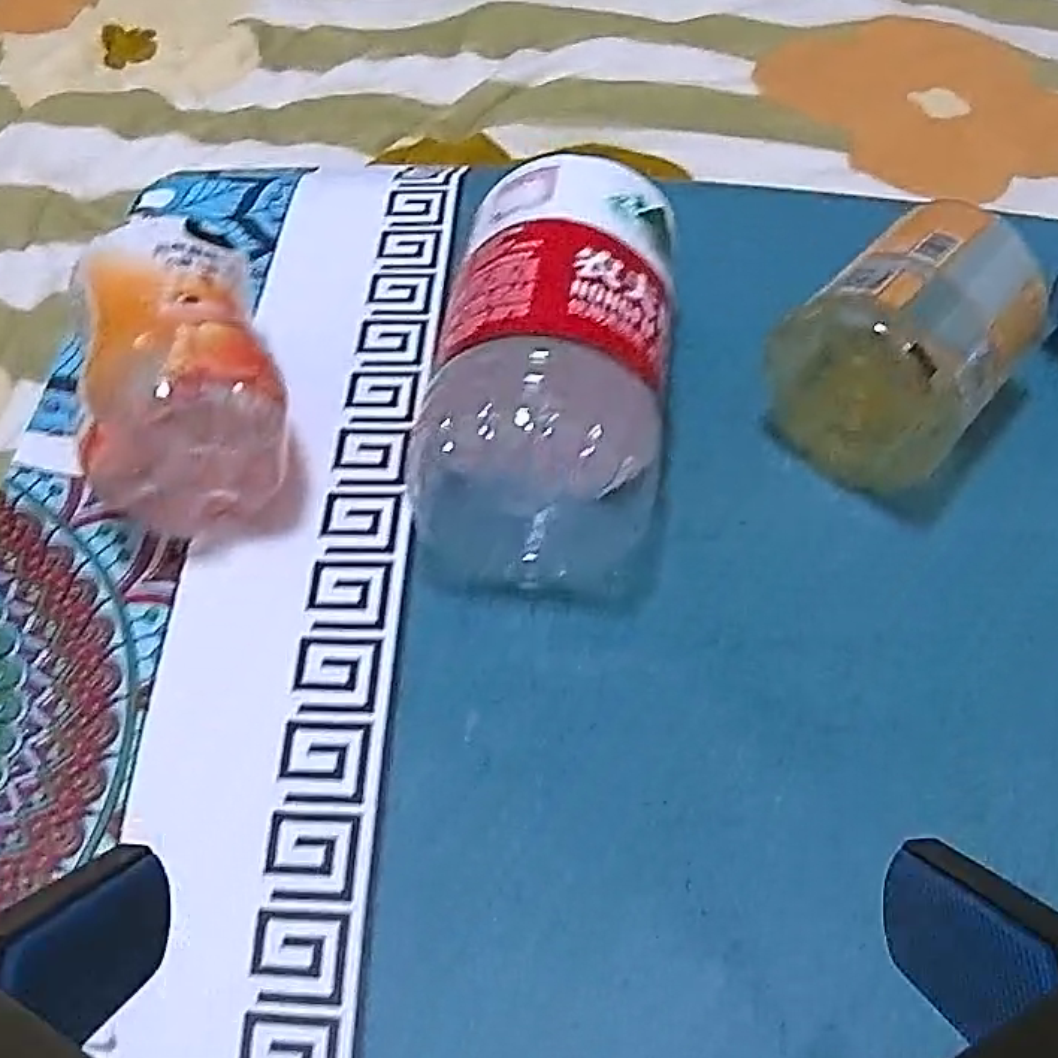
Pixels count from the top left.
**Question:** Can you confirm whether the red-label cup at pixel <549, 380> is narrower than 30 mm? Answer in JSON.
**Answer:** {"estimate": false}

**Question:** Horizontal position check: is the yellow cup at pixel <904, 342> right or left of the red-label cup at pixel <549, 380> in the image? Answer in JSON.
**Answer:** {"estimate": "right"}

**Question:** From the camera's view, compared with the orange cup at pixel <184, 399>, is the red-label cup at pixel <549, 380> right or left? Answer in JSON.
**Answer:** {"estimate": "right"}

